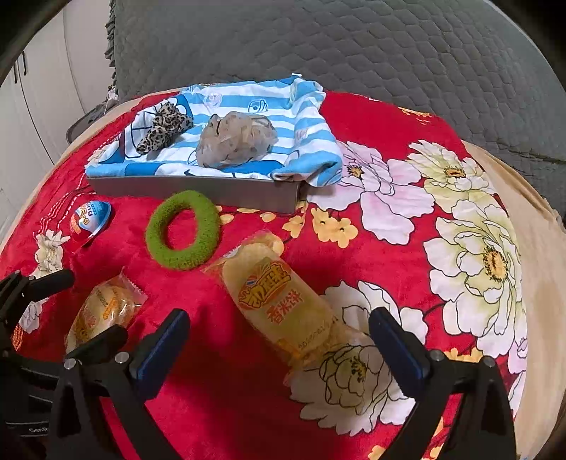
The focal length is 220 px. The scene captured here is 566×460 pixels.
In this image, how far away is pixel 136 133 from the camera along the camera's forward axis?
264 millimetres

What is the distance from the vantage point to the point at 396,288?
0.15m

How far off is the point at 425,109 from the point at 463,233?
0.46m

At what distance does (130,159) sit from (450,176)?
469 millimetres

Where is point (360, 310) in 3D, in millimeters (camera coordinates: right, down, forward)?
(54, 43, 137)

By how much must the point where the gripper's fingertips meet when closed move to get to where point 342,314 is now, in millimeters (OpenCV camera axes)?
(40, 8, 6)

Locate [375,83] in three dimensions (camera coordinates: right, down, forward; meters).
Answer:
(0.238, -0.414, 0.394)

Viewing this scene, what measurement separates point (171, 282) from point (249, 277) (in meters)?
0.07

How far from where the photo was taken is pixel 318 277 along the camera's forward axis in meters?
0.15

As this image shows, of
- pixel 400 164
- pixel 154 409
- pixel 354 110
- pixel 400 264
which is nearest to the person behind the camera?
pixel 154 409

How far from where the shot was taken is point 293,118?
295 mm

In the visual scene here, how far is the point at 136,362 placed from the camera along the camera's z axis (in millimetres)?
61

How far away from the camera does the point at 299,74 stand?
10.46 inches

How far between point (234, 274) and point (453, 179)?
0.28 metres

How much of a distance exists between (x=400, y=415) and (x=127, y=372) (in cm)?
15.8

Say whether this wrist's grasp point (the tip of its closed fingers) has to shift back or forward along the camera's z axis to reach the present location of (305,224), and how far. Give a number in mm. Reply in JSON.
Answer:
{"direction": "forward", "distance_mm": 43}

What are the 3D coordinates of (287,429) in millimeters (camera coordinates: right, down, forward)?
(3, 109, 96)

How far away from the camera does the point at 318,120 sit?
19.5 cm

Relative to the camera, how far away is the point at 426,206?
19.0cm

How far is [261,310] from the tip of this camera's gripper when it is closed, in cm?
1.6

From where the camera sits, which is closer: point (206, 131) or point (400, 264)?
point (400, 264)

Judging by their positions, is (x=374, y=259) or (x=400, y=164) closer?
(x=374, y=259)

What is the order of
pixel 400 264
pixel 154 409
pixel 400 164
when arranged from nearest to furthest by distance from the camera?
pixel 154 409
pixel 400 264
pixel 400 164

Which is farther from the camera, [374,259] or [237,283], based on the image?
[374,259]

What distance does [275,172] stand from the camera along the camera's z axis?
156 millimetres

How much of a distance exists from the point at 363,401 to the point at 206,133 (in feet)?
0.95

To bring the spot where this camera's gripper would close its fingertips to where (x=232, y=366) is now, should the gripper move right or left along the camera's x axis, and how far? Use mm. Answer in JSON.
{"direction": "left", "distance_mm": 32}
